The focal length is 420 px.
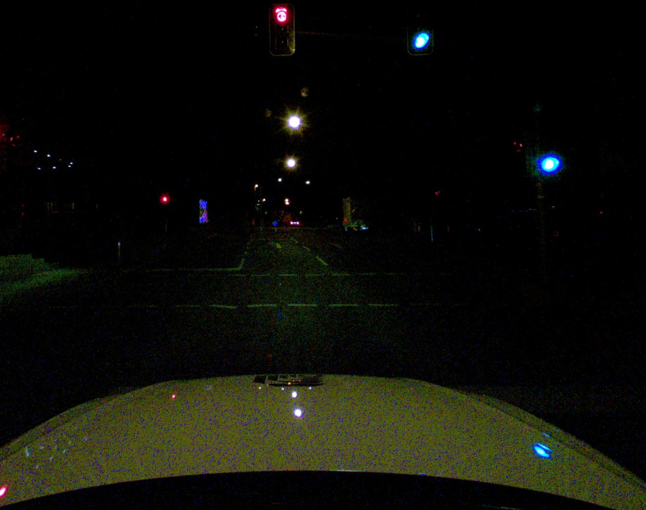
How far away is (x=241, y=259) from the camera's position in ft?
50.1

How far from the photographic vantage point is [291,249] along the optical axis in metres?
20.0

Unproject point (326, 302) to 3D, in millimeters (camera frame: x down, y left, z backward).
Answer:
(822, -37, -7730)

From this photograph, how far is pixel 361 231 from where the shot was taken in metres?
32.0

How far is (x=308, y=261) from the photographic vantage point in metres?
14.7

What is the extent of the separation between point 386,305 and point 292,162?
4263cm

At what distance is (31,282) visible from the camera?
930 cm

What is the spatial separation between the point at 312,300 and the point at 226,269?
522cm

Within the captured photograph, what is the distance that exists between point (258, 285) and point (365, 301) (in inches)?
114

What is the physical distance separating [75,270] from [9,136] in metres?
5.19

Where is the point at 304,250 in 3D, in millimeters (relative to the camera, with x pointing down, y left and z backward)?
(-222, 882, -19651)

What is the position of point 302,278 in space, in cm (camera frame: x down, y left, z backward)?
(57, 54, -1072)

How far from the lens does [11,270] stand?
972 centimetres

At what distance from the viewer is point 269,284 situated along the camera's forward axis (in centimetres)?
963

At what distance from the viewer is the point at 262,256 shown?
16329mm

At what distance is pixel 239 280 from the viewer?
1036cm
